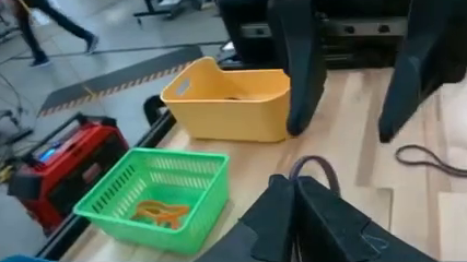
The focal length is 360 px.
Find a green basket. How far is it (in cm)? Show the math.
Pixel: (177, 178)
Edge pixels: (88, 194), (223, 205)
Span in pixels = sqrt((223 - 88)^2 + (205 - 194)^2) = 135 px
Real span ≈ 15.8 cm
Distance = focal length * real span / span in pixels = 360 * 15.8 / 135 = 42.1 cm
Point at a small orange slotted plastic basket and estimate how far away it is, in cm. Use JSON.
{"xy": [229, 104], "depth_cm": 46.2}
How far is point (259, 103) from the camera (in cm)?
44.3
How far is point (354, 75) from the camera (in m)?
0.597
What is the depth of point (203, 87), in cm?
60.6
